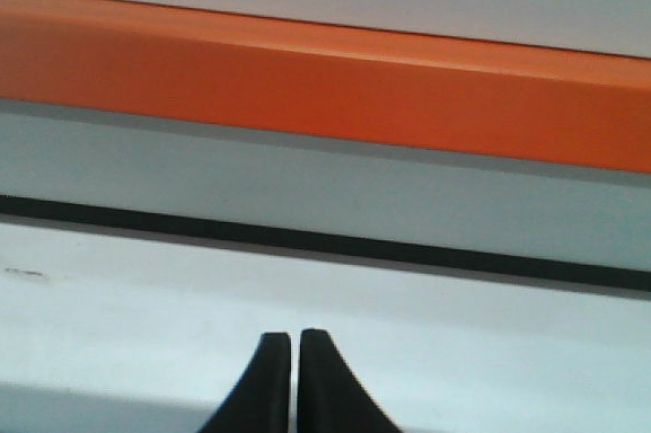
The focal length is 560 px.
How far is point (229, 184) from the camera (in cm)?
18.0
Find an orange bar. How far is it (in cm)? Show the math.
Location: (140, 59)
Opposite edges: (288, 131), (300, 23)
Apparent span = √((300 - 288)² + (131 - 23)²) = 109 px
Real span ≈ 3.0 cm
Depth = focal length · real span / apparent span = 560 · 3.0 / 109 = 15.4 cm
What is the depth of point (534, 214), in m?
0.18
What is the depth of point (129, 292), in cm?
16.7
